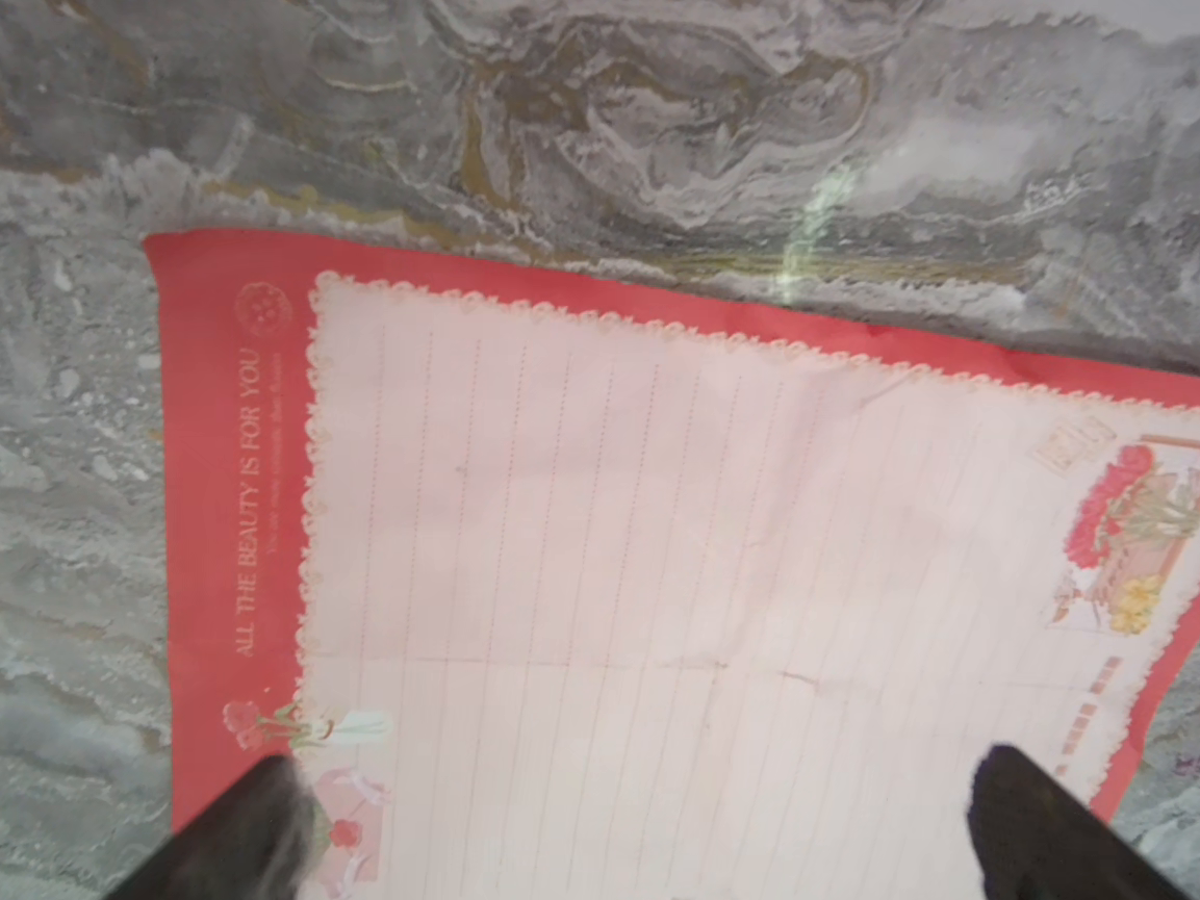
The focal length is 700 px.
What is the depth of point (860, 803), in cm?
19.3
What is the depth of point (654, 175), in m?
0.134
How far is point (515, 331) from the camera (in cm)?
14.0
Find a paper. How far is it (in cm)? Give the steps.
Location: (639, 576)
Endpoints: (171, 569), (1151, 712)
Apparent size = sqrt((1151 - 171)^2 + (712 - 569)^2) = 990 px
Actual size ≈ 25.1 cm
Distance = focal length * actual size / apparent size = 700 * 25.1 / 990 = 17.7 cm
